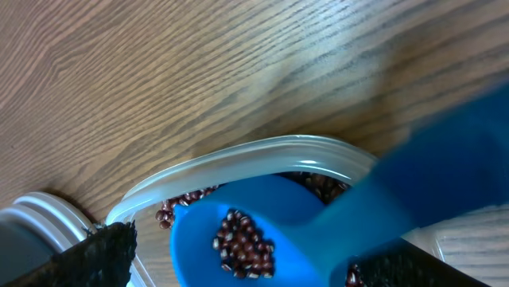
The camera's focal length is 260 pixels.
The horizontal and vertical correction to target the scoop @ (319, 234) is 2.2 cm right and 0.9 cm up.
